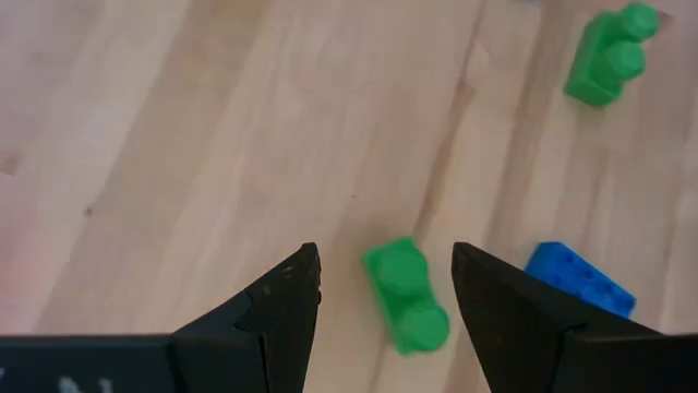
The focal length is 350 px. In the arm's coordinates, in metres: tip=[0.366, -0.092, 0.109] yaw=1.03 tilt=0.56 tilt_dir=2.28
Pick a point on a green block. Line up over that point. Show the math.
Green block: at (396, 266)
Going straight down, the gripper lands at: (334, 264)
Error right in the picture ≈ 0.028 m
Error up in the picture ≈ -0.002 m
Picture right, in the arm's axes = (cos(yaw), sin(yaw)) = (cos(1.03), sin(1.03)) = (0.515, 0.857)
Picture up, in the arm's axes = (-sin(yaw), cos(yaw)) = (-0.857, 0.515)
Move = error right × picture right + error up × picture up = 0.028 × (0.515, 0.857) + (-0.002) × (-0.857, 0.515) = (0.016, 0.023) m
Target = tip + move = (0.366, -0.092) + (0.016, 0.023) = (0.382, -0.069) m
Distance to move = √(0.016² + 0.023²) = 0.028 m
Lined up before the move (within 0.02 m)? 0.028 ≥ 0.02, so no
